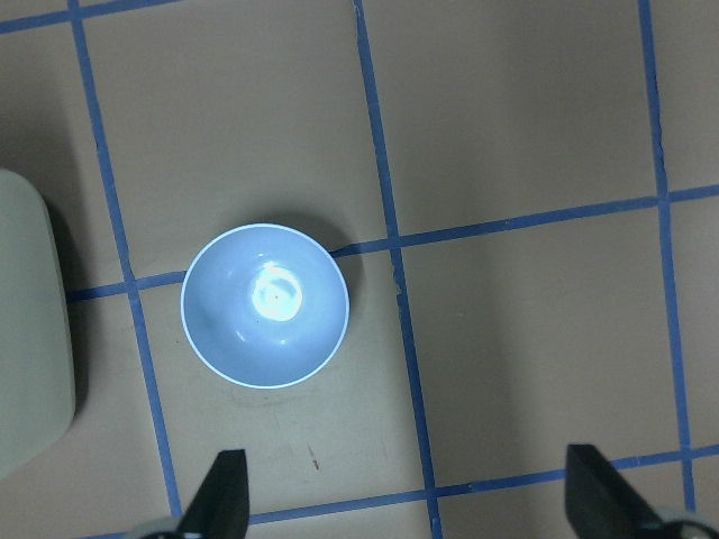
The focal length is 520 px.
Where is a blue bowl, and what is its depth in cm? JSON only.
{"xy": [265, 307], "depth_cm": 47.6}
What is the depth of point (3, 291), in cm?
39.5
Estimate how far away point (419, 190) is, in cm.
47.1
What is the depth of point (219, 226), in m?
0.476
